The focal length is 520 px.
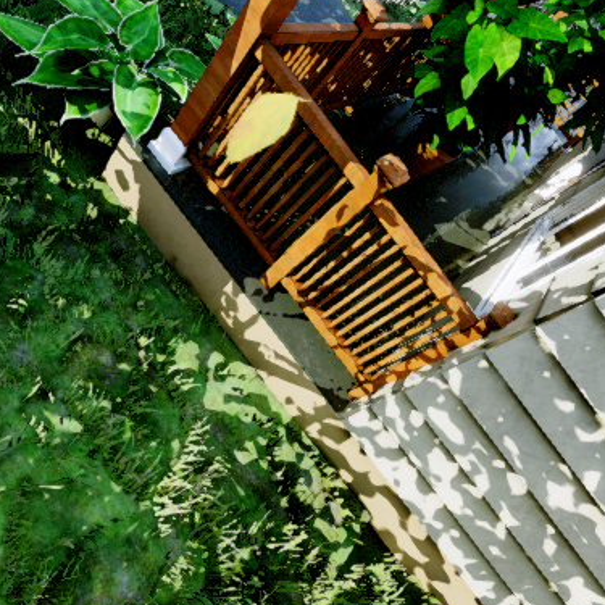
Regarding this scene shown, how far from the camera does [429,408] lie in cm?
251

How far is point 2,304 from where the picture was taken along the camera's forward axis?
8.26 ft

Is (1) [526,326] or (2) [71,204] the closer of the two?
(1) [526,326]

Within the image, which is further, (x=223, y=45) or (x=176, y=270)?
(x=176, y=270)

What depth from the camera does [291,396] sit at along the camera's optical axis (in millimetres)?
3083

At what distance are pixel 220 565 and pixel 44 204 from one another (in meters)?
2.04

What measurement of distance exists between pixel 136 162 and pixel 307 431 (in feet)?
6.08

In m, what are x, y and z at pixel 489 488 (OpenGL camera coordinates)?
(0.94, -0.93, -2.51)

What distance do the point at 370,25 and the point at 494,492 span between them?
2745 mm

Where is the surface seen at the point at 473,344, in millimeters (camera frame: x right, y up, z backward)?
(805, -199, -2374)

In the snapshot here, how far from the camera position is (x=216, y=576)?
239 centimetres

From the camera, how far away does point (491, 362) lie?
7.32 feet

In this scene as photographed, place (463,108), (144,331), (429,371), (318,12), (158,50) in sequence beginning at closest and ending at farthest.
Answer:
1. (429,371)
2. (144,331)
3. (158,50)
4. (463,108)
5. (318,12)

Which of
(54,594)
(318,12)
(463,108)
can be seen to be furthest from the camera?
(318,12)

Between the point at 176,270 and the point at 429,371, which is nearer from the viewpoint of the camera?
the point at 429,371

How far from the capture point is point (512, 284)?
10.1 feet

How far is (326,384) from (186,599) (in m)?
1.26

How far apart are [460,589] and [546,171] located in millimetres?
6299

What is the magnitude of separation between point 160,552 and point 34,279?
1462 millimetres

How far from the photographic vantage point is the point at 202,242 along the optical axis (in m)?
2.95

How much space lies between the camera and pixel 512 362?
216 cm

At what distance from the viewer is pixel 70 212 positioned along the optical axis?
9.73 ft

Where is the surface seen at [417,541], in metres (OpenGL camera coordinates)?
(0.69, -1.42, -3.01)
